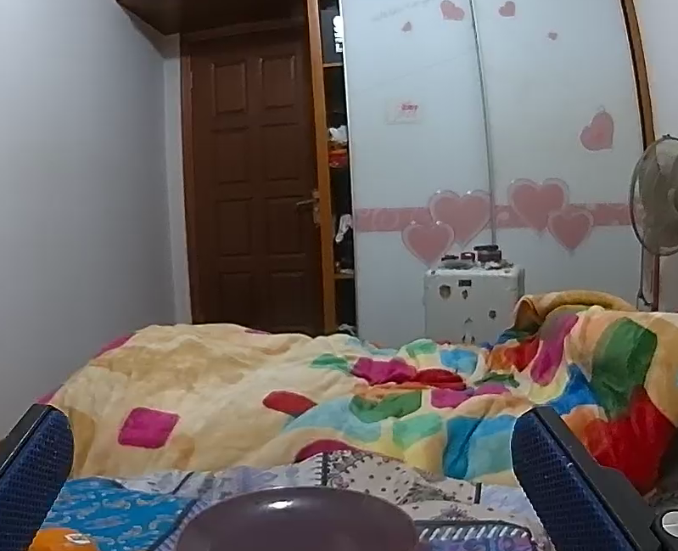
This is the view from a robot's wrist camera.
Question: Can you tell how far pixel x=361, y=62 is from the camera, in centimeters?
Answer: 223.8 centimeters.

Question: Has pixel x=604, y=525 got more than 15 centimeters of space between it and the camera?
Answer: No.

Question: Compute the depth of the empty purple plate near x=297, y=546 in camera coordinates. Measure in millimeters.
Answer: 403 millimeters.

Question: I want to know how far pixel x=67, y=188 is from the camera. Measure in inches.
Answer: 77.4 inches.

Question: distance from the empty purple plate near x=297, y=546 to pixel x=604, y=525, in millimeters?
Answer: 385 millimeters.

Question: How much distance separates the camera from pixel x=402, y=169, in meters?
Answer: 2.260 meters.

